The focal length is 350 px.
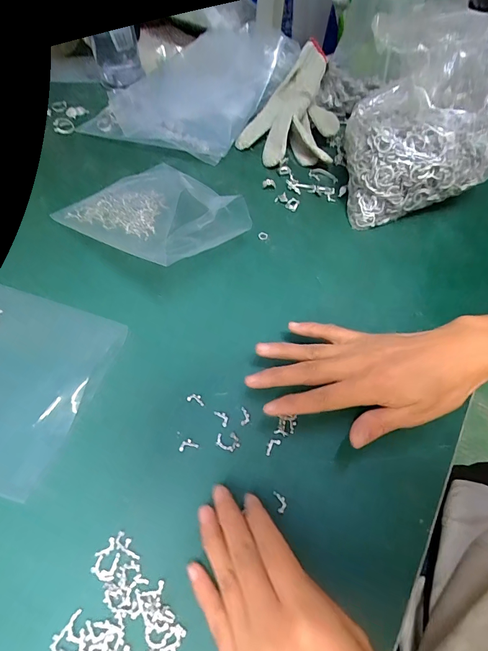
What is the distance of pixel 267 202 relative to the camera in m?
0.408

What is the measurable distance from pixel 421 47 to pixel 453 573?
1.552 feet

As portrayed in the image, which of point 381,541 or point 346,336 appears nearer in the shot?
point 381,541

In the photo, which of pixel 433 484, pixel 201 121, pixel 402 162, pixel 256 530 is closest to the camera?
pixel 256 530

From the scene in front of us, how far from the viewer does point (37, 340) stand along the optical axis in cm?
29.9

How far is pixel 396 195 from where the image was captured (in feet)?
1.230

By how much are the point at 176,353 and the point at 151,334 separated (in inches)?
1.16

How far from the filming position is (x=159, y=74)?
0.522m

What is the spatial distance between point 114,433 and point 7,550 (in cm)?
9.1

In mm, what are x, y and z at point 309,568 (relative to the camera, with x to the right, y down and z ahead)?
(42, 157, 227)

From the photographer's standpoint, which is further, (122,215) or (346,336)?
(122,215)

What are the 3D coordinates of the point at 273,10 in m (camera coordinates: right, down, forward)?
(0.043, -0.458, 0.508)

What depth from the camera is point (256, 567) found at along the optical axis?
0.189 meters

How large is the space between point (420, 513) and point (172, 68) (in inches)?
24.84

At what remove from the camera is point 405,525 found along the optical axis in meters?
0.244

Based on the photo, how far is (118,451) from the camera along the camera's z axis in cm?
25.8

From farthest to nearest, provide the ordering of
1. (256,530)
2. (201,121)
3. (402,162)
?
1. (201,121)
2. (402,162)
3. (256,530)

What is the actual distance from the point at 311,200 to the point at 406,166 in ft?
0.345

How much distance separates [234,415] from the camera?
0.276 m

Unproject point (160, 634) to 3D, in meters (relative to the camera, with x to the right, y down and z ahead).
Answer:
(-0.049, 0.181, 0.205)

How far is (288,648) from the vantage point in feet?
0.518

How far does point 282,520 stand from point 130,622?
0.354ft

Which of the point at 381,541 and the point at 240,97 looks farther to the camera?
the point at 240,97
